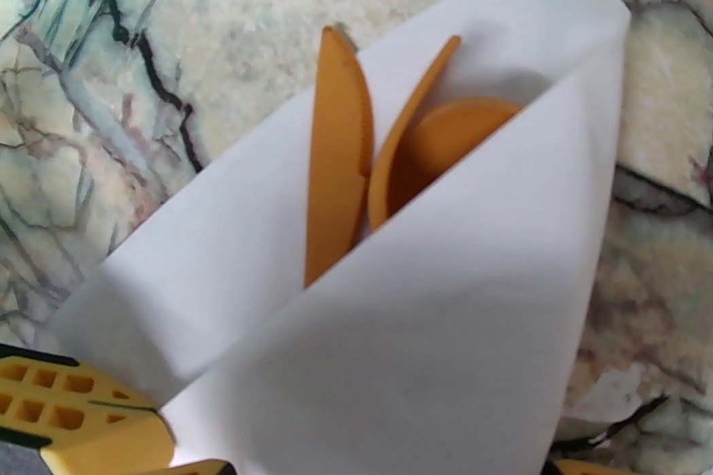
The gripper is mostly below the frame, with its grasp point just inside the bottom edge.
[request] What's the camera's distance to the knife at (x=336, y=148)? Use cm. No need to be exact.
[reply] Depth: 10 centimetres.
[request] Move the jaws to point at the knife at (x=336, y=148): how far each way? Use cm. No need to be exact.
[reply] 1 centimetre left and 6 centimetres up in the gripper's frame.
